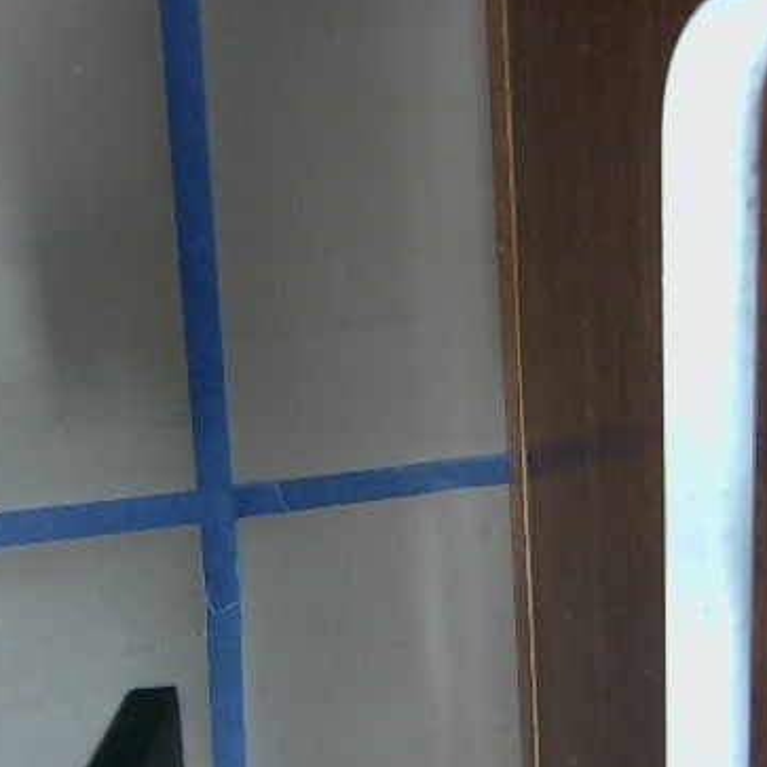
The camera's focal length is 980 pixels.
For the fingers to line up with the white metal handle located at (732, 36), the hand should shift 30 millimeters to the right.
